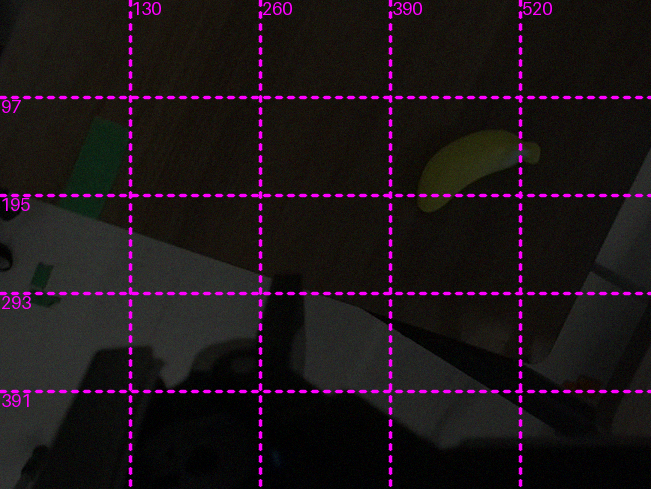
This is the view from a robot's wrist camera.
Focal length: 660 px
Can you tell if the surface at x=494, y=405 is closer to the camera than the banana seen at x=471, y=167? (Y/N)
N.

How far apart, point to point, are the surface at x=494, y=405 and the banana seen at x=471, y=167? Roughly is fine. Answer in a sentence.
It comes to 118 cm.

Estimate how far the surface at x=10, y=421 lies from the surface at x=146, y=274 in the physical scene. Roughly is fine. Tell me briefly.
Estimated: 35 cm.

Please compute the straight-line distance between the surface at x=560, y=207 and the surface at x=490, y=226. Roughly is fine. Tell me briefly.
7 cm

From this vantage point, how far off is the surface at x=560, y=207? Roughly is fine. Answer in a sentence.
I'd estimate 53 cm.

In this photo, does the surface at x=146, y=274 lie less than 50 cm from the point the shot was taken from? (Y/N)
N.

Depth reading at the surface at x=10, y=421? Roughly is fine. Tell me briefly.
Roughly 121 cm from the viewpoint.

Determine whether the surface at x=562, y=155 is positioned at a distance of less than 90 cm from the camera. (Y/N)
Y.

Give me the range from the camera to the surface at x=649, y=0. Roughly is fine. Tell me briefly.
Roughly 50 cm.

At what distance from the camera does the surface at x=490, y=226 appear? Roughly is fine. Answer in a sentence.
It's roughly 52 cm from the lens.

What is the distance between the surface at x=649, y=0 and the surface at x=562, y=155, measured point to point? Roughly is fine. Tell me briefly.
14 cm or so.

